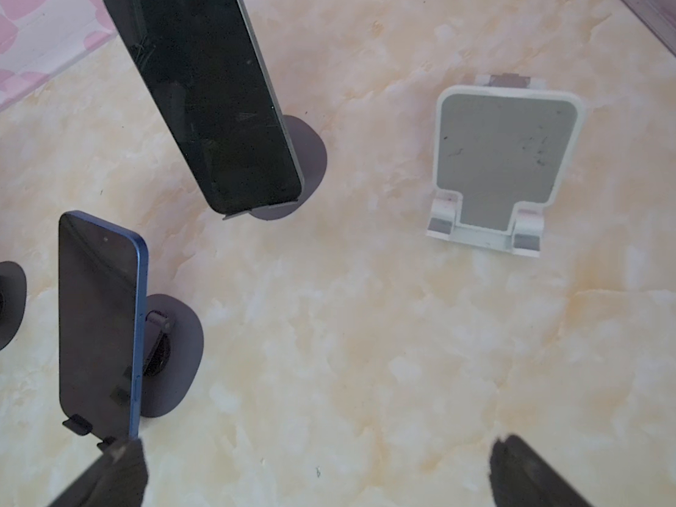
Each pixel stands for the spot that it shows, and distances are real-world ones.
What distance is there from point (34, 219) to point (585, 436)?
18.69 inches

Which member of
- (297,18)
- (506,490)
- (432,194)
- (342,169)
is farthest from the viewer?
(297,18)

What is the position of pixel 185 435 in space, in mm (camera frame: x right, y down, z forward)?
(-110, 121, 296)

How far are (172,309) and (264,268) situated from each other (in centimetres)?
8.2

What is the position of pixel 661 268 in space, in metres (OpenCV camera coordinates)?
(0.185, 0.007, 0.250)

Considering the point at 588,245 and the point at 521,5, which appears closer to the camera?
the point at 588,245

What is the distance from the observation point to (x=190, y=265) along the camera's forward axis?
0.329 m

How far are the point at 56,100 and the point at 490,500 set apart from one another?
51.7cm

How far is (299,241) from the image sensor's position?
310mm

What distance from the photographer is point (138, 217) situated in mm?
354

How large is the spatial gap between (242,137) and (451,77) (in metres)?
0.169

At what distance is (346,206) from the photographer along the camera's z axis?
30.7cm

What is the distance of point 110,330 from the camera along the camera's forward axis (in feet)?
0.839

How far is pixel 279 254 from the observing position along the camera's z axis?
12.26 inches

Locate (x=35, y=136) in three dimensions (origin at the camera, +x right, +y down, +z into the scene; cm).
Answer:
(-32.7, -11.8, 41.7)

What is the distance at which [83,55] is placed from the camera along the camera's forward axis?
0.437 meters

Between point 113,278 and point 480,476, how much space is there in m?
0.242

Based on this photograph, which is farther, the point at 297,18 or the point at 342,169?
the point at 297,18

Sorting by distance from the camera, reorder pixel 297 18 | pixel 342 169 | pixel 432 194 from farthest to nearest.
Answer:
pixel 297 18, pixel 342 169, pixel 432 194

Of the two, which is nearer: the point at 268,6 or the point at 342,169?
the point at 342,169

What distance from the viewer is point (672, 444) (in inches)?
9.07

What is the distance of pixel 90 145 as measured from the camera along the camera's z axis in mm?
391

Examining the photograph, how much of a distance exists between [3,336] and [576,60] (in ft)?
1.683
